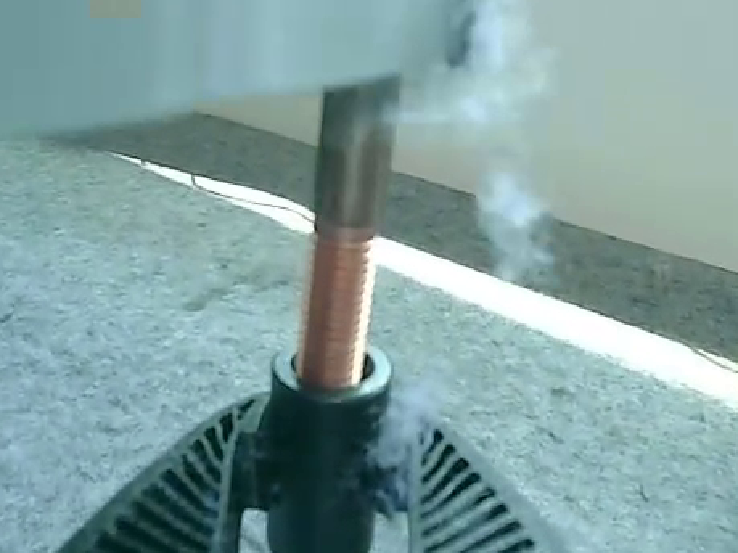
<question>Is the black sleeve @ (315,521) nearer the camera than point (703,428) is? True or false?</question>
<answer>true</answer>
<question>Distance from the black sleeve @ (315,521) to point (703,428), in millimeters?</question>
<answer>approx. 265 mm</answer>
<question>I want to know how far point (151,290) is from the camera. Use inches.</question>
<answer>approx. 15.6 in</answer>
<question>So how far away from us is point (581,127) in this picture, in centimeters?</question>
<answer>approx. 46.8 cm</answer>
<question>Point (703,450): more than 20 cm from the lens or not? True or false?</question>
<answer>true</answer>
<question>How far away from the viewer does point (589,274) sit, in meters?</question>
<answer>approx. 0.439 m</answer>
